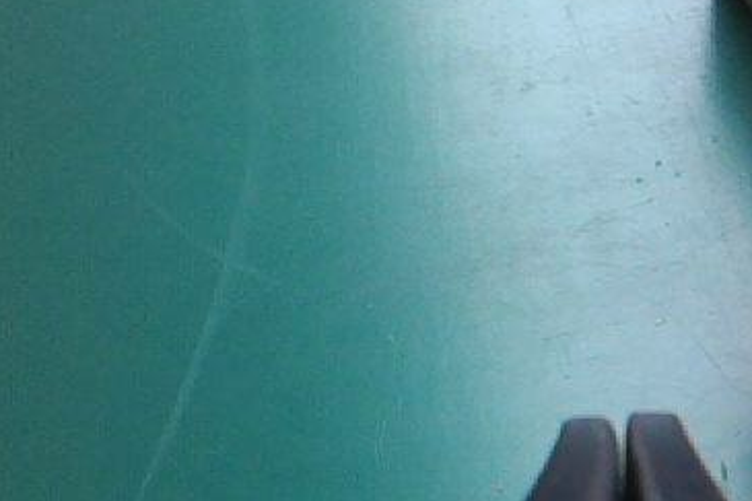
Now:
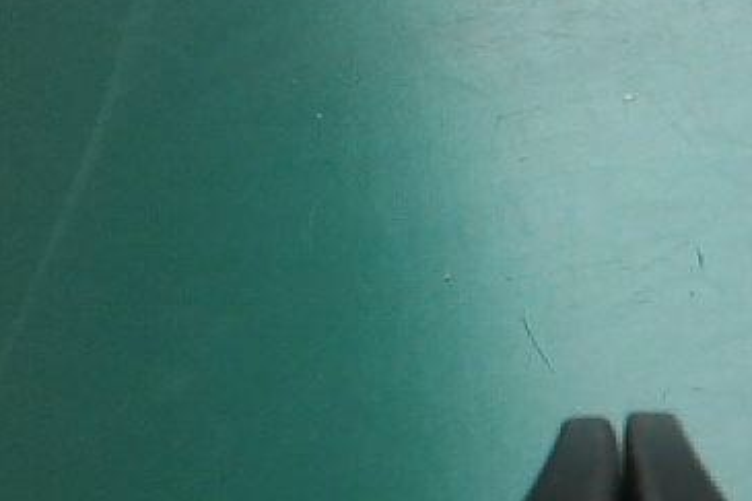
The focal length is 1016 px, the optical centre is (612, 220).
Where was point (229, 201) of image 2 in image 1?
[310, 415]
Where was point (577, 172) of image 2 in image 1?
[615, 389]
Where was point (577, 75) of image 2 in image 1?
[614, 300]
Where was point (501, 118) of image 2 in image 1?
[548, 339]
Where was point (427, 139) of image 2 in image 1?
[483, 358]
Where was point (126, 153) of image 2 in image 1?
[223, 371]
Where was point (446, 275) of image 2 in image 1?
[499, 485]
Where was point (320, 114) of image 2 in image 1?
[390, 335]
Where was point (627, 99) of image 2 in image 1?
[658, 323]
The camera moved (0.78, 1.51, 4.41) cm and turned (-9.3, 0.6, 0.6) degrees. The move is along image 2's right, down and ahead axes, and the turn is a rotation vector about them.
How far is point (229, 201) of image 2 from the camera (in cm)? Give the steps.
Match in image 1: (310, 415)
Lens distortion: small
With the camera's turn undone = (310, 415) rotated by (9.3, -0.6, -0.6) degrees = (305, 251)
Disparity in x = 305 - 229 = 76 px
Pixels from centre = 305 - 612 = -307 px
Depth = (focal length * move right - pixels from centre * move ahead) / disparity = (1016 * 0.78 - (-307) * 4.41) / 76 = (792.48 - (-1353.87)) / 76 = 2146.35 / 76 = 28.2 cm
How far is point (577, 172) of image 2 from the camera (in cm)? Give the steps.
Match in image 1: (615, 389)
Lens distortion: small
With the camera's turn undone = (615, 389) rotated by (9.3, -0.6, -0.6) degrees = (605, 223)
Disparity in y = 223 - 172 = 51 px
Pixels from centre = 223 - 220 = 3 px
Depth = (focal length * move down - pixels from centre * move ahead) / disparity = (1016 * 1.51 - 3 * 4.41) / 51 = (1534.16 - 13.23) / 51 = 1520.93 / 51 = 29.8 cm
